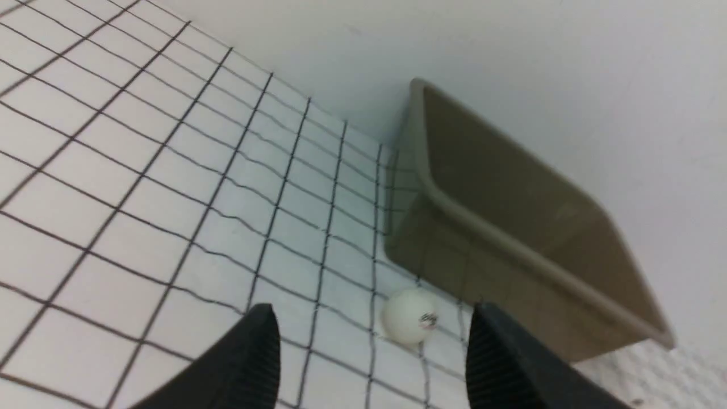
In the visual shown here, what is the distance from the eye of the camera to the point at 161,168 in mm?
362

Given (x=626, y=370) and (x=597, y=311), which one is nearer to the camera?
(x=597, y=311)

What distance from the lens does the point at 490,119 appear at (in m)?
0.578

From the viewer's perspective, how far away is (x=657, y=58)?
528mm

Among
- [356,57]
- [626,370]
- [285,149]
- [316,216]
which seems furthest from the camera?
[626,370]

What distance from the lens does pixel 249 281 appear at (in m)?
0.338

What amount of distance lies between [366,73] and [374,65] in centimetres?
1.3

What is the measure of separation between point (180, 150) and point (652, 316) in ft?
1.479

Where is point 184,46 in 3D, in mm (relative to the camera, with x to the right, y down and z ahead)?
(-173, -158, 493)

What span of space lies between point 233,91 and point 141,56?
0.277 ft

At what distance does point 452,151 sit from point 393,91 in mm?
95

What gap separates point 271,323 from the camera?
0.104 metres

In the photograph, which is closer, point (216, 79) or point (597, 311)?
point (597, 311)

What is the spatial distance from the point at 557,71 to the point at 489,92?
72 mm

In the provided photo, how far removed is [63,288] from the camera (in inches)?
10.19

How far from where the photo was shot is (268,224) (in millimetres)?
389

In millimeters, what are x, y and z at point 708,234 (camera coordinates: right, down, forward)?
(428, 29, 643)

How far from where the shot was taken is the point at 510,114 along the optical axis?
573 mm

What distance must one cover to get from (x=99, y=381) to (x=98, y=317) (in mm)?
35

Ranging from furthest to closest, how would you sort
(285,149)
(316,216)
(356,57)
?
(356,57), (285,149), (316,216)

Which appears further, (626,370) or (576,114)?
(626,370)

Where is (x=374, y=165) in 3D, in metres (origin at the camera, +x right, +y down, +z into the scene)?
(0.010, -0.051, 0.563)

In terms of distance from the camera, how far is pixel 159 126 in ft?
1.283
